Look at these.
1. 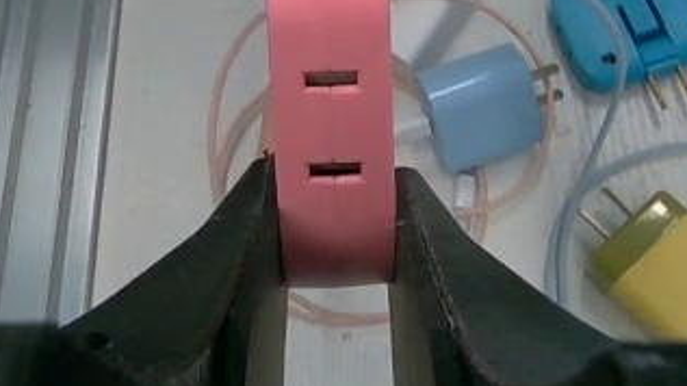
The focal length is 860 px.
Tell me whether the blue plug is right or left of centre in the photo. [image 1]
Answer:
Right
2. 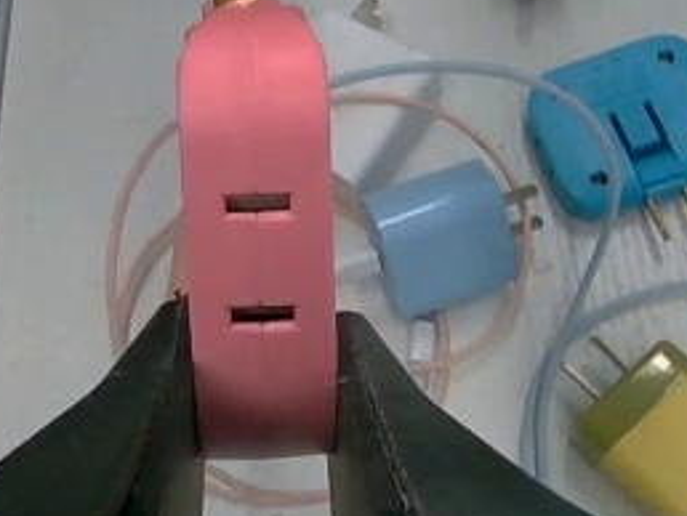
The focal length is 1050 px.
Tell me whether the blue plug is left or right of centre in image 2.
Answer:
Right
